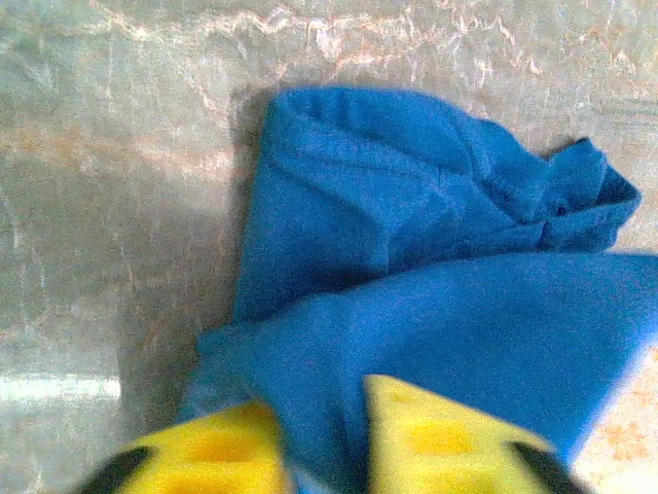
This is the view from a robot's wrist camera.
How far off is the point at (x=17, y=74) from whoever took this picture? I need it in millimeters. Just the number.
85
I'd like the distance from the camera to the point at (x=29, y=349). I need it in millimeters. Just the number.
105
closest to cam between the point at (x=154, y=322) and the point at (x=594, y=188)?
point at (x=154, y=322)
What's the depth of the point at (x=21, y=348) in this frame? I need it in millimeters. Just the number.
104
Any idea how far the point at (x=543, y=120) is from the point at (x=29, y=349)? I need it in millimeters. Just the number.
242
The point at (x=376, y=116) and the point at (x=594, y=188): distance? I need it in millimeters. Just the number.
177
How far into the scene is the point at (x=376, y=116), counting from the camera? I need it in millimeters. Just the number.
132
